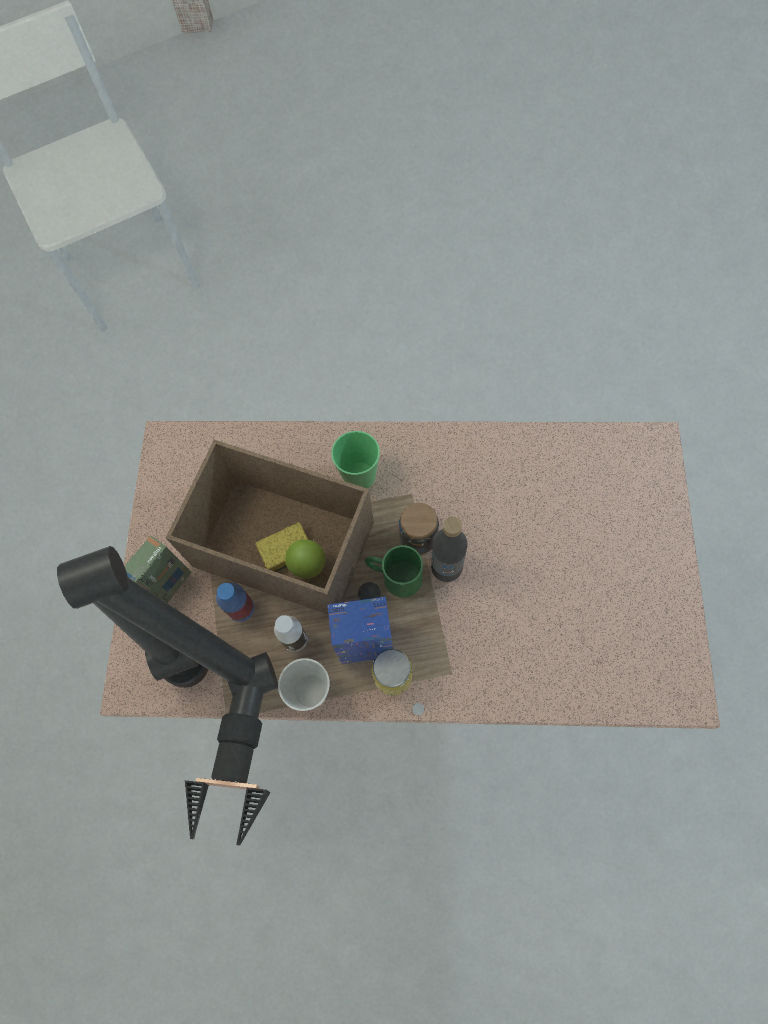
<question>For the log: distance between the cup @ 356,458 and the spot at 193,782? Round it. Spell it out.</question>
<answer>two feet</answer>
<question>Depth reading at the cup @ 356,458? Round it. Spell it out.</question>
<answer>five feet</answer>
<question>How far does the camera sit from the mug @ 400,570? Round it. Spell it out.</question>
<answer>five feet</answer>
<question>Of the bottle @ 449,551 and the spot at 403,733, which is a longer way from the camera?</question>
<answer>the spot at 403,733</answer>
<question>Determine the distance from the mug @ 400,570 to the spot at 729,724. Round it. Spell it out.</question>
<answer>four feet</answer>
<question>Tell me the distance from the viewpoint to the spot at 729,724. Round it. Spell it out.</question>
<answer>seven feet</answer>
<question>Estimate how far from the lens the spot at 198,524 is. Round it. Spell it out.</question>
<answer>four feet</answer>
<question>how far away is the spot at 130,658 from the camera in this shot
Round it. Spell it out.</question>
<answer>four feet</answer>
